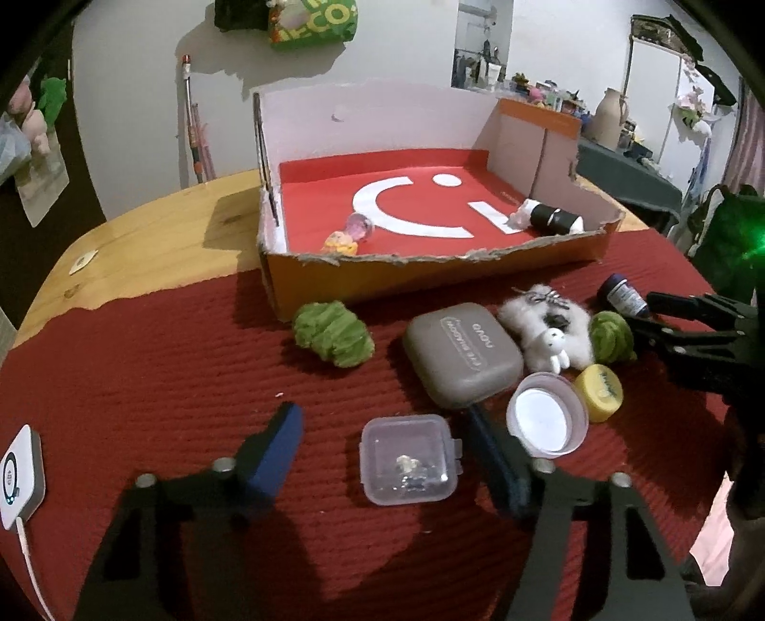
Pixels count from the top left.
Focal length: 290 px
The green pom-pom at 330,330, when compared with the cardboard box at 530,143 in the photo, sits on the left.
Carrying the white plush at 521,317 to the green pom-pom at 330,330 means a horizontal move to the left in the frame.
In terms of distance from the viewer, the cardboard box at 530,143 is, compared with the yellow cap at 598,384, farther.
